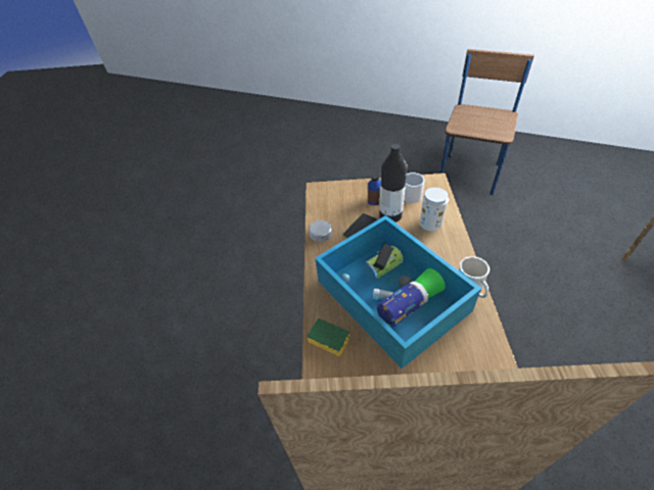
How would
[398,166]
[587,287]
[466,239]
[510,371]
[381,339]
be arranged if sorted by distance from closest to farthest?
1. [510,371]
2. [381,339]
3. [398,166]
4. [466,239]
5. [587,287]

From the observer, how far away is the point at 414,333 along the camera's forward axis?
1.163 m

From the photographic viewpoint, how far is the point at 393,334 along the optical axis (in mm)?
1035

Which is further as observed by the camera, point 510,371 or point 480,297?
point 480,297

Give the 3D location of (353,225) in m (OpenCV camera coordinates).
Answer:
(0.099, -0.075, 1.482)

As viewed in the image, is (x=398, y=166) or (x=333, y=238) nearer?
(x=398, y=166)

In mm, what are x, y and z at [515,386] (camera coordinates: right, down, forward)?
(288, 216, 598)

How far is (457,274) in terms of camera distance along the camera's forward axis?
1155 millimetres

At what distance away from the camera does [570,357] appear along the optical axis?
200.9cm

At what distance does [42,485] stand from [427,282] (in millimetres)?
1950

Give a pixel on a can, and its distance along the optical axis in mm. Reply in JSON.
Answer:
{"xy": [389, 265], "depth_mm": 1284}

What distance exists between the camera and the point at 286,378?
6.675ft

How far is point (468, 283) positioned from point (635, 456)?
134.5 cm

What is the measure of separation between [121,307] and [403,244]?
1.915 m

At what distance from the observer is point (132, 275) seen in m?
2.587

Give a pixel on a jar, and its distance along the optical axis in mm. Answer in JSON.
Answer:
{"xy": [433, 208], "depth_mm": 1358}

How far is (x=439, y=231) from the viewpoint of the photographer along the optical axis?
4.732 ft

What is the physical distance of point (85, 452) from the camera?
1.850m

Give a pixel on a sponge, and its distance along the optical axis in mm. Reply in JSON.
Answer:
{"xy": [328, 337], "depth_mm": 1136}

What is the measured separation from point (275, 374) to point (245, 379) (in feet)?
0.511
